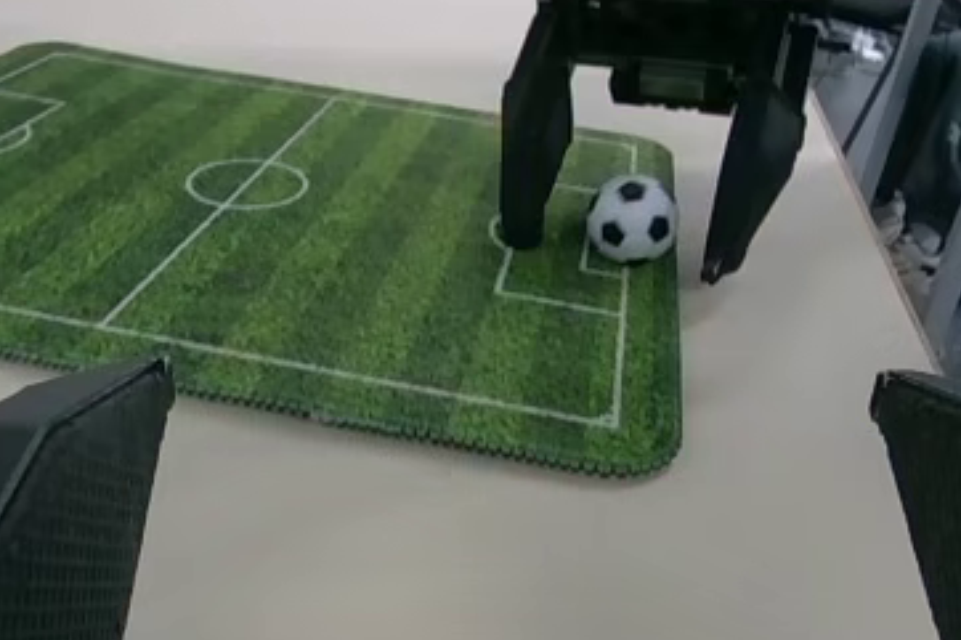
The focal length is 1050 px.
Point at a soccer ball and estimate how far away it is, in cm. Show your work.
Location: (630, 219)
Edges: (633, 176), (633, 264)
Apparent size = 264 - 176 = 88 px
Actual size ≈ 2.3 cm
Depth = focal length × actual size / apparent size = 1050 × 2.3 / 88 = 27.4 cm
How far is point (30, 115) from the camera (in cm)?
32.0
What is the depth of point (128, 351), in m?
0.211
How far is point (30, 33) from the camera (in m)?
0.396
